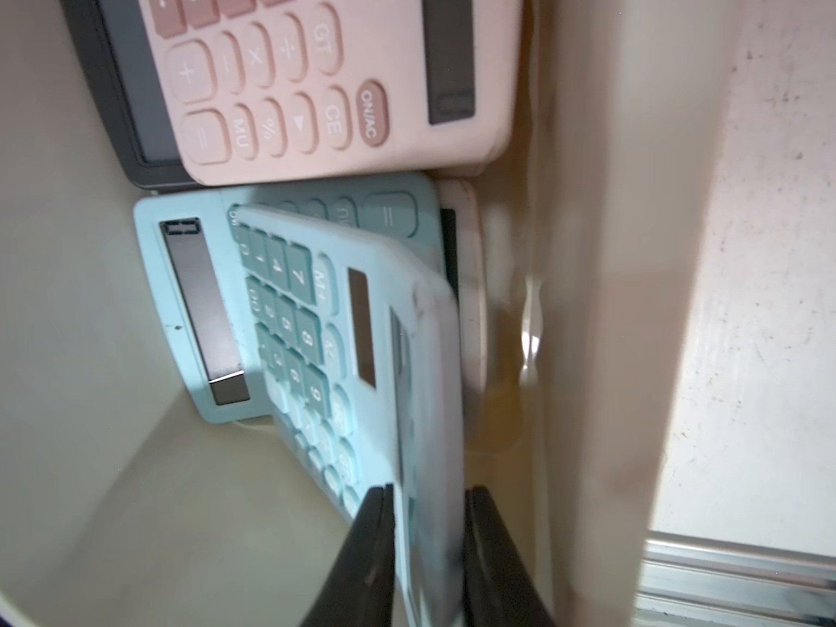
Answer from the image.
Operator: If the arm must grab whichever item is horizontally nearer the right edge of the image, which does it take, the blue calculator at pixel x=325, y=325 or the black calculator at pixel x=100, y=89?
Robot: The blue calculator.
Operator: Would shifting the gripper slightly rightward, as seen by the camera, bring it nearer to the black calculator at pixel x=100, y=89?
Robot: No.
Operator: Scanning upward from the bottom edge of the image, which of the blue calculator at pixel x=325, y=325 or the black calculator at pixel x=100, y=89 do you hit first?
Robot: The blue calculator.
